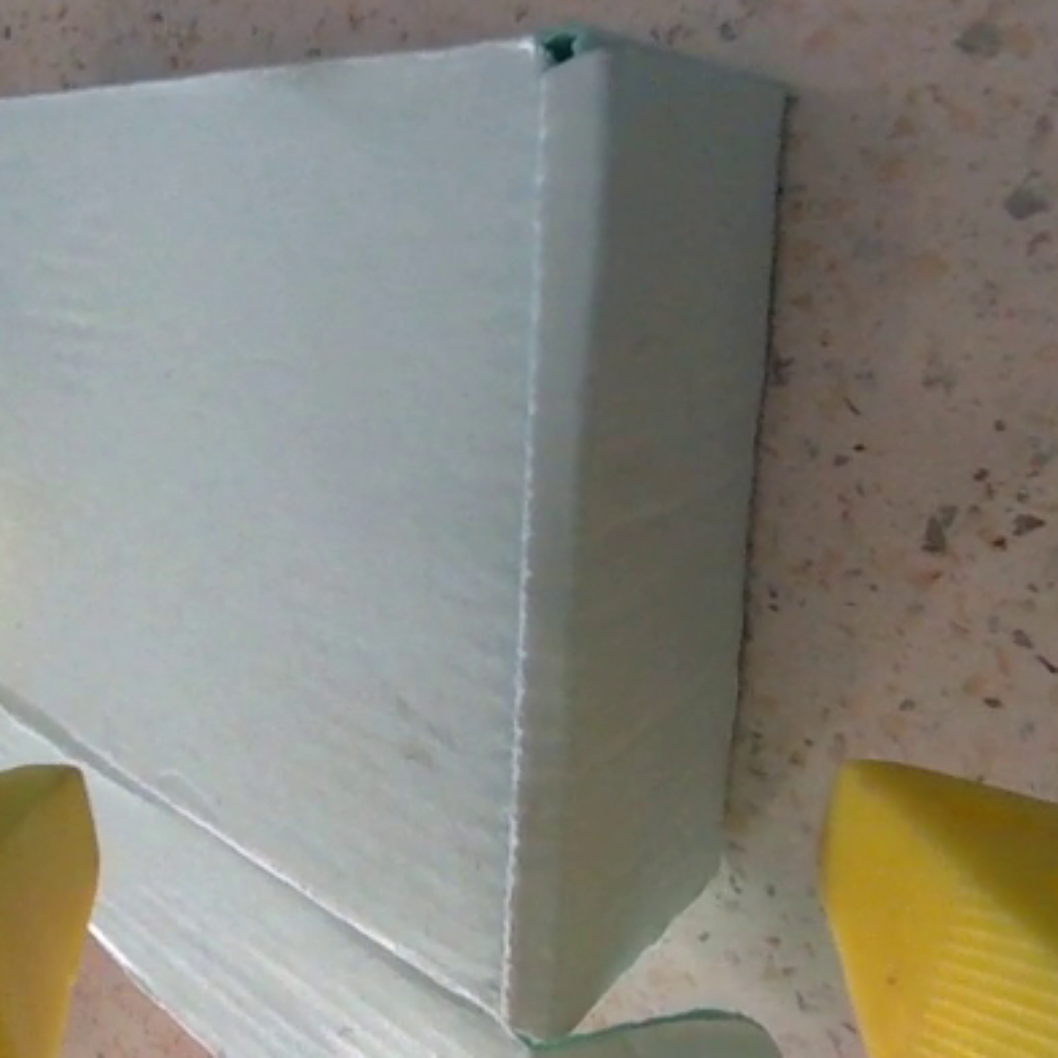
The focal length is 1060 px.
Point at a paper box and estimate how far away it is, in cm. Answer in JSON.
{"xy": [337, 375], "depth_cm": 11.7}
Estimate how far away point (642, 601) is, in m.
0.112
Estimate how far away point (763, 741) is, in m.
0.135
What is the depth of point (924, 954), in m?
0.075
